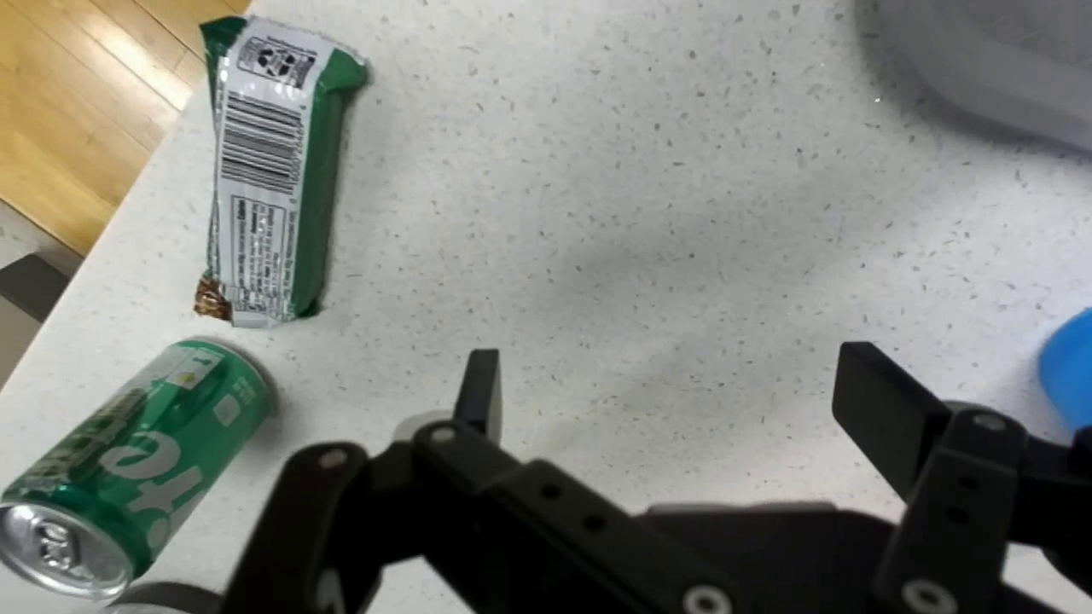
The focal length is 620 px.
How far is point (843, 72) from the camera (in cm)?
20.8
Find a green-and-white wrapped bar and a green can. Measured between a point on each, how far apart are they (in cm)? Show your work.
Green-and-white wrapped bar: pixel (265, 178), depth ≈ 22.5 cm
Green can: pixel (145, 470), depth ≈ 23.7 cm
Gap in the image plane ≈ 12.0 cm
Depth gap = 23.7 - 22.5 = 1.2 cm
Distance = sqrt(gap in the image plane^2 + depth gap^2) = sqrt(12.0^2 + 1.2^2) = 12.1 cm
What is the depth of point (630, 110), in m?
0.22
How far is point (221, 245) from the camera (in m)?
0.24
